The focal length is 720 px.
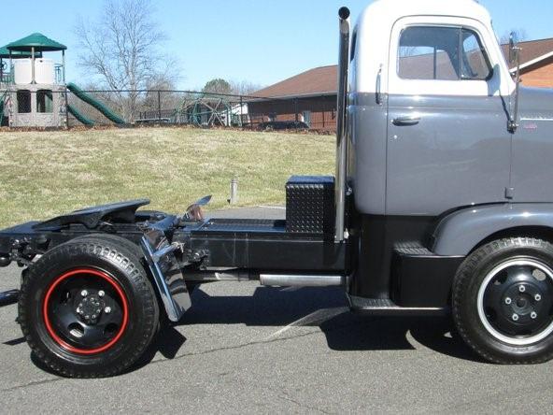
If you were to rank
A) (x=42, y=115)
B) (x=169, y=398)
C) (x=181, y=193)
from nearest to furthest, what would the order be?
(x=169, y=398) < (x=181, y=193) < (x=42, y=115)

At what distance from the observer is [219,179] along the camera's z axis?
1937 centimetres

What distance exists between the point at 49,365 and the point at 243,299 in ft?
7.99

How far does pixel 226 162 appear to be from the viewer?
858 inches

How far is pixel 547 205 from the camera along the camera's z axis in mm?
4931

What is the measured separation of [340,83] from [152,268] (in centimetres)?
176

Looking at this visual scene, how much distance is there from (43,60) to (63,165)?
13387 mm

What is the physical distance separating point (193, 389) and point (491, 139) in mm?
2609

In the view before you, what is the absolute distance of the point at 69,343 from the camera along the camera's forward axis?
4.94 meters

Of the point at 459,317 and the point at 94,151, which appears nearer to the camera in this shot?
the point at 459,317

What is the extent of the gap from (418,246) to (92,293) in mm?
2284

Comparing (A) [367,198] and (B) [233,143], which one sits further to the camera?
(B) [233,143]

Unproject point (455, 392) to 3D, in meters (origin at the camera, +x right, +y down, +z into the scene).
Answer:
(1.12, 1.15, 4.45)

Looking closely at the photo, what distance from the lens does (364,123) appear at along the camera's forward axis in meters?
4.95

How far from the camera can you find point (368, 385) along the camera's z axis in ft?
15.1

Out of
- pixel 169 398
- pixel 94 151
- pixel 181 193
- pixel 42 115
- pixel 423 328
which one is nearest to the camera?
pixel 169 398

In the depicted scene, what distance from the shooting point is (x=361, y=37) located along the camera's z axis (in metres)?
5.10

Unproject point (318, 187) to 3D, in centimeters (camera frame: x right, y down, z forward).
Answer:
(30, -15, 524)

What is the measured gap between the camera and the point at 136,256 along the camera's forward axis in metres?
4.95

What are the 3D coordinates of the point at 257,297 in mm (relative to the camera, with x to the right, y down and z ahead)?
(-187, 883, 7055)

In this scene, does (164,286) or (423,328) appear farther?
(423,328)

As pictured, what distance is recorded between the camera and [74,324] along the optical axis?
4.98 metres

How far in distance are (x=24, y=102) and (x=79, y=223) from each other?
29017 mm
